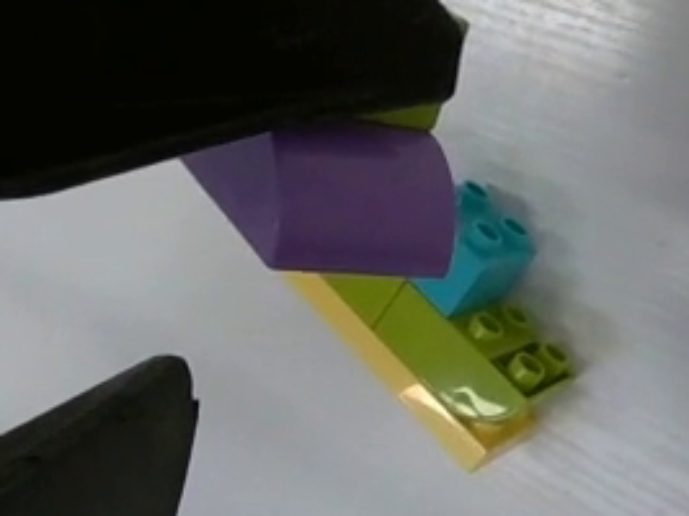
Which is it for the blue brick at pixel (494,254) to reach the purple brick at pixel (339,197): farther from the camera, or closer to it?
Closer.
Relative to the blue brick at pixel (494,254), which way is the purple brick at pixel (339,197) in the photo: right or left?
Left.
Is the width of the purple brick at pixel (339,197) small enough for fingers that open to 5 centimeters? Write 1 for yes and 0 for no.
1
